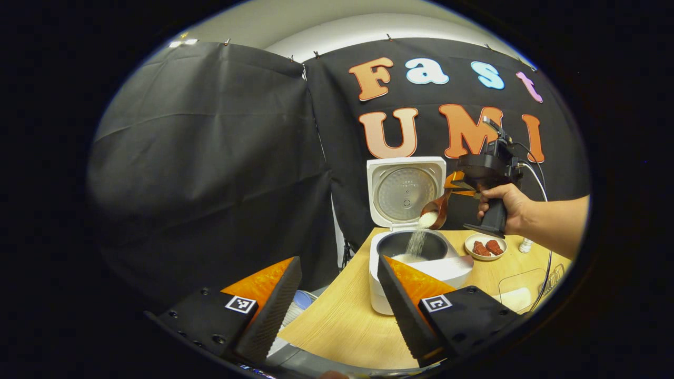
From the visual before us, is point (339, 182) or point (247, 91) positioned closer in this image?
point (247, 91)

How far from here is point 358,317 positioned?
32.7 centimetres

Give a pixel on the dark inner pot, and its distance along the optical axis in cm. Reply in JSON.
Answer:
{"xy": [410, 244], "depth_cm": 50.5}

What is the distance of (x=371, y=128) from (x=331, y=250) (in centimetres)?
94.3

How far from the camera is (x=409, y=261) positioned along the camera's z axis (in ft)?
1.616

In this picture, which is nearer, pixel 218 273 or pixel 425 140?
pixel 218 273

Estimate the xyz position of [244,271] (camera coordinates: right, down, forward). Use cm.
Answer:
(-38.9, 38.0, 55.3)

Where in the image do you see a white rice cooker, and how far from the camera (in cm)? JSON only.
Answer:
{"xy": [423, 266], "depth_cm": 28.0}

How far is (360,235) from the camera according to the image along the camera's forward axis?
45.43 inches

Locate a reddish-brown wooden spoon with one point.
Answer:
(436, 207)

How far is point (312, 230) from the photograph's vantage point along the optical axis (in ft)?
3.074

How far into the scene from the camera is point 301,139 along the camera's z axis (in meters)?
0.860

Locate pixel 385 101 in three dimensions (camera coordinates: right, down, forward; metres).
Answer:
(0.258, -0.549, 0.762)

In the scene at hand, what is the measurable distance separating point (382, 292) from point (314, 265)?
800mm

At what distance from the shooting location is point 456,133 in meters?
0.609

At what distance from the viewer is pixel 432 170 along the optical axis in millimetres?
423

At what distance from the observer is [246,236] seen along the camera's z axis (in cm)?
58.3

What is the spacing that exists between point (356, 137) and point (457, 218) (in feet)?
2.513

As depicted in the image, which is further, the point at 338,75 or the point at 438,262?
the point at 338,75

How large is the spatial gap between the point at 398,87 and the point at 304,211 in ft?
3.034
